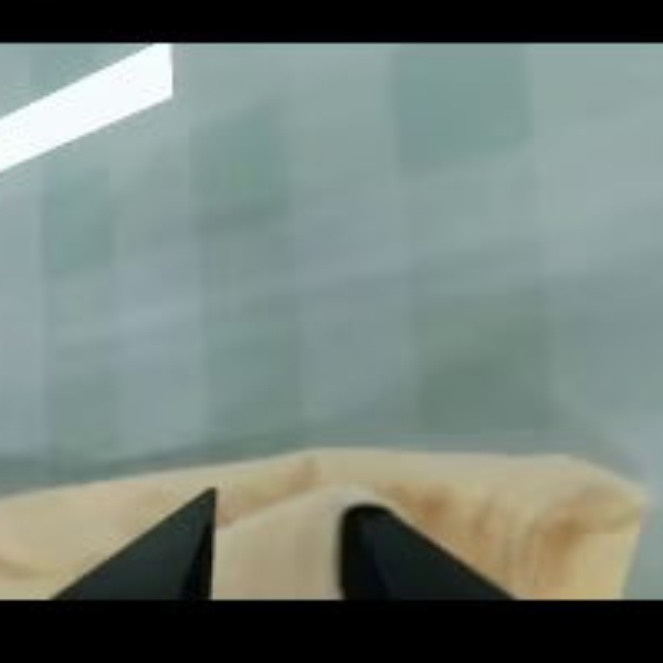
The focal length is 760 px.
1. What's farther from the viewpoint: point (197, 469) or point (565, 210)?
Point (197, 469).
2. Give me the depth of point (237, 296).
About 25.5 centimeters.
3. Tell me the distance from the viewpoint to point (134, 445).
About 26.9 centimeters.
